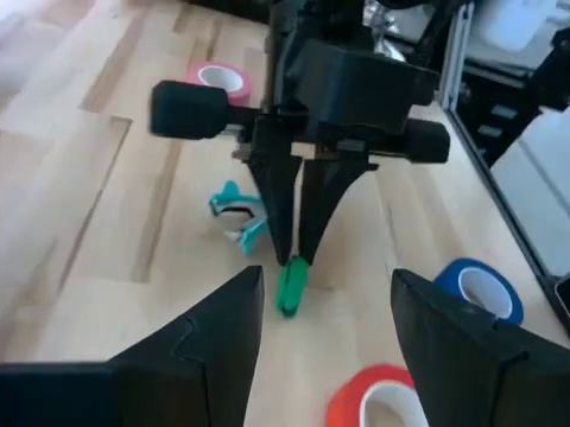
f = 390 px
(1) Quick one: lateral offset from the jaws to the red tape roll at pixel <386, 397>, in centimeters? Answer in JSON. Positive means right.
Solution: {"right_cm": 4.1}
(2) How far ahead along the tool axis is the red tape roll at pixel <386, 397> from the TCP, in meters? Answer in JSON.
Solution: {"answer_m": 0.068}
